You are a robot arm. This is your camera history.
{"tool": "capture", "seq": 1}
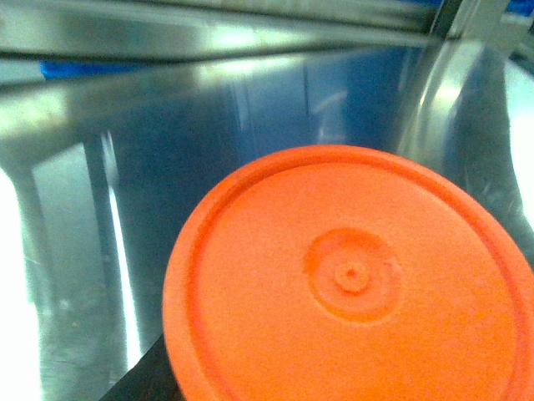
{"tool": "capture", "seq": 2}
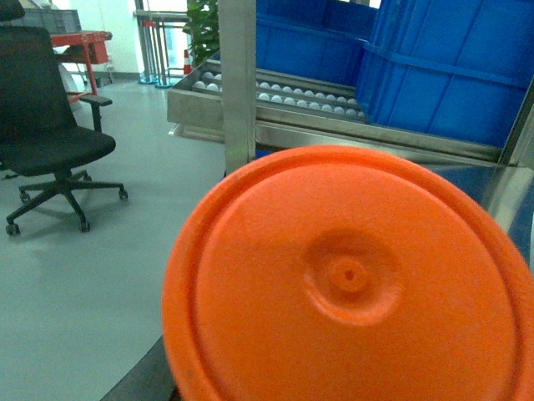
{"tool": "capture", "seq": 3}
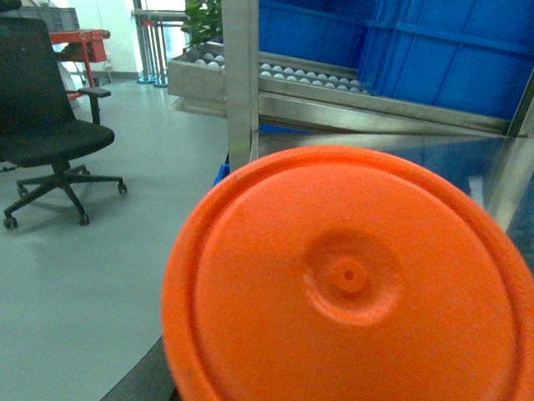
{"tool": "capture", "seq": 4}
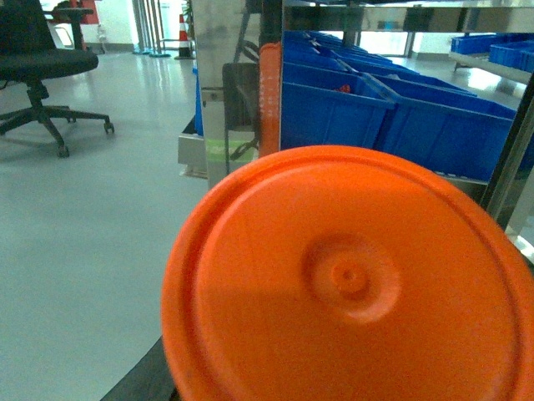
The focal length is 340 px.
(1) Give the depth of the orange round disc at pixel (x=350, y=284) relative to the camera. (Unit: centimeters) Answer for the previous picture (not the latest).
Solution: roughly 7.2 centimetres
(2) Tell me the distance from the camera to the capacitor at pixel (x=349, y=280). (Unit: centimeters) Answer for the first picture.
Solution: roughly 6.7 centimetres
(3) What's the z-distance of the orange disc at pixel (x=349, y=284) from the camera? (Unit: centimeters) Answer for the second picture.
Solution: roughly 7.6 centimetres
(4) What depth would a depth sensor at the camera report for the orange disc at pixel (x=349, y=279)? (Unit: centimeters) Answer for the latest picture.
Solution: roughly 7.4 centimetres
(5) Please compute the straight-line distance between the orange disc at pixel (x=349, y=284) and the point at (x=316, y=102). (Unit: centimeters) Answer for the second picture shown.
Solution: roughly 100.9 centimetres
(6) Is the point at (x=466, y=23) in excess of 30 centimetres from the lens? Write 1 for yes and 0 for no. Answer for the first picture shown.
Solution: 1
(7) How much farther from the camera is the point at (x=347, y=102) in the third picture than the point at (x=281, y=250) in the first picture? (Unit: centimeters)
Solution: 68.0 centimetres
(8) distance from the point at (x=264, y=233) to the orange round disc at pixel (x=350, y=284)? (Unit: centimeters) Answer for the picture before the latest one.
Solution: roughly 2.2 centimetres
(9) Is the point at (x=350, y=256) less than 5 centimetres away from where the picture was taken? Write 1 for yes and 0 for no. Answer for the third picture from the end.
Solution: 0
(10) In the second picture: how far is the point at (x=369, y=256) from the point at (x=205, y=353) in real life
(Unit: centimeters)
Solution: roughly 4.3 centimetres
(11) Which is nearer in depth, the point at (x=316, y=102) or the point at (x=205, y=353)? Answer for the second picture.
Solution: the point at (x=205, y=353)
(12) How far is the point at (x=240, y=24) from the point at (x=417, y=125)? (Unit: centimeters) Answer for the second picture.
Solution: roughly 47.3 centimetres
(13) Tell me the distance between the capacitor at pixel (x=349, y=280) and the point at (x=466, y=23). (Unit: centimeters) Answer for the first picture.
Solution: roughly 56.5 centimetres
